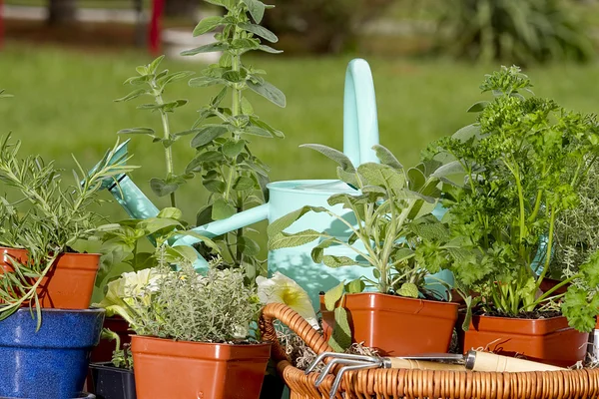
In this photo, does the oregano plant at (x=163, y=108) lie less than 76 cm from the point the shot was taken from? Reply YES or NO.
=> NO
Which of the two, the plant stem at (x=167, y=148) or the terracotta pot at (x=396, y=323), is further from the camera? Reply in plain English.
=> The plant stem, by depth.
Measure how far the potted herb at (x=382, y=256) and the plant stem at (x=167, y=148) are from each other. Reply in plain English.
=> I'd say 29.7 cm.
Distance of the potted herb at (x=382, y=256) from the lens? Reply in plain English.
=> 114.0 cm, roughly.
what is distance of the pot rim at (x=197, y=342) to the camera
Reply in plain English.
=> Roughly 108.2 cm.
Looking at this photo, what's the depth of the point at (x=525, y=129)? Reply in plain English.
=> Somewhere near 110.1 cm.
